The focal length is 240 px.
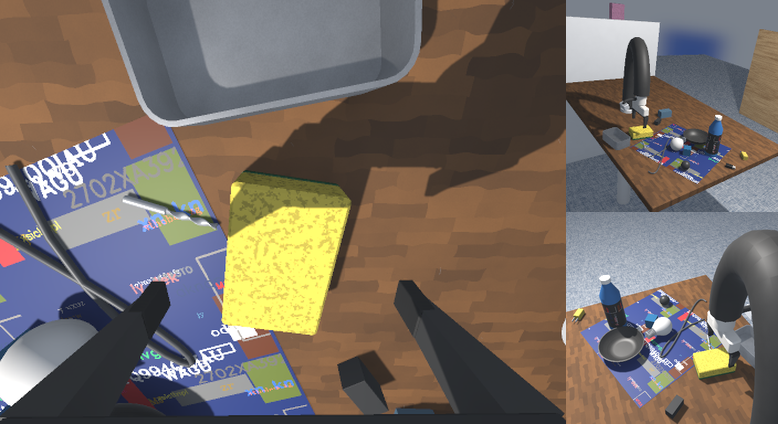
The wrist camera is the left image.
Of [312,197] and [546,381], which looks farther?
[546,381]

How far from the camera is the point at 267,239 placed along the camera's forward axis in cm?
13.8

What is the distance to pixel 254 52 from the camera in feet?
0.432

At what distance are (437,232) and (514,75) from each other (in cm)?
10.3

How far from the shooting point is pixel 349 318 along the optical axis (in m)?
0.204

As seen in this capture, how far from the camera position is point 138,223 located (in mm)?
173

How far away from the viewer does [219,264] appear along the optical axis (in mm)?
185

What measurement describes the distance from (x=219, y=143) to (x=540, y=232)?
0.776 ft

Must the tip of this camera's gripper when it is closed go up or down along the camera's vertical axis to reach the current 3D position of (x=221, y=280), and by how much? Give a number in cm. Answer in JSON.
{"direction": "down", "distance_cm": 1.9}

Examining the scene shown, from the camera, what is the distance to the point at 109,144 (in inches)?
6.02

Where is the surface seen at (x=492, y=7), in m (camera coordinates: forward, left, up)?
(0.126, -0.111, 0.109)

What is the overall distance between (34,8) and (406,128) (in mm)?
220

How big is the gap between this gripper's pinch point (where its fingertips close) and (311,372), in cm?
17.3

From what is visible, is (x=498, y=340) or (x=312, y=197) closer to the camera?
(x=312, y=197)

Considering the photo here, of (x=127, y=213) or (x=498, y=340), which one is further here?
(x=498, y=340)

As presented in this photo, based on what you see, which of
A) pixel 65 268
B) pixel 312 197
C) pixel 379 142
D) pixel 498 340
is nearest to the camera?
pixel 312 197

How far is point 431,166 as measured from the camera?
0.513 ft

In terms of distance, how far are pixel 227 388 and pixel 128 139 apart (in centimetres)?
24.3

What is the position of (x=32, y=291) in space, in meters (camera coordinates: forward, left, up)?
(0.197, 0.208, -0.067)

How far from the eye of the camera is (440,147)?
0.498ft

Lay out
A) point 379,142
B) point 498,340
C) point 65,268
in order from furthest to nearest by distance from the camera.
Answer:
point 498,340 > point 65,268 > point 379,142

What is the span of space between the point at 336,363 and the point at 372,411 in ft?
0.157

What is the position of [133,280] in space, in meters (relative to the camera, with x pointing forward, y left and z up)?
(0.192, 0.121, -0.056)

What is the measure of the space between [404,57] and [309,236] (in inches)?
3.86

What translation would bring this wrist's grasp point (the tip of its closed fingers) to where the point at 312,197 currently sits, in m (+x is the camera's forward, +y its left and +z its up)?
(0.021, -0.016, 0.044)

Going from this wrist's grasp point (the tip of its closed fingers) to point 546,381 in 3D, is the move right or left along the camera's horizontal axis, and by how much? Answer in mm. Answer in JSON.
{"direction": "right", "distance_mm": 256}

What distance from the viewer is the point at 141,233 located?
0.176 meters
